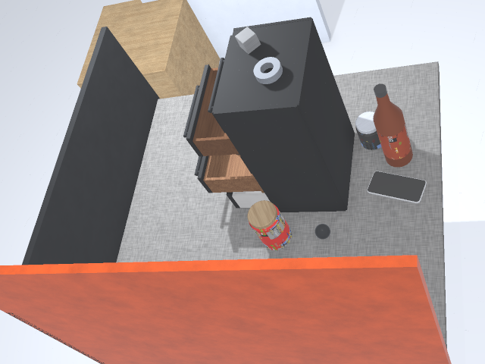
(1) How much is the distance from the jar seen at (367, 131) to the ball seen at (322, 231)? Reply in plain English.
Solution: Just about 0.31 m.
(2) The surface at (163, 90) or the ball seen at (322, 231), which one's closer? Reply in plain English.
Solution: That would be the ball seen at (322, 231).
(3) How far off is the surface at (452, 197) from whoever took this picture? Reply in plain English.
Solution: The depth is 2.67 m.
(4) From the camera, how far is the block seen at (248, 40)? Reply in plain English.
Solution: Somewhere near 1.47 m.
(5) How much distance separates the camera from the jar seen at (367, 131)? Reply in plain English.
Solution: Maybe 1.73 m.
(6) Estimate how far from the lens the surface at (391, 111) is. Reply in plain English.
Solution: Roughly 1.57 m.
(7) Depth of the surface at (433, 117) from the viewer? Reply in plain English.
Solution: 1.79 m or so.
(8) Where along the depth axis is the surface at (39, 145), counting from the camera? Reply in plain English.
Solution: Depth: 3.80 m.
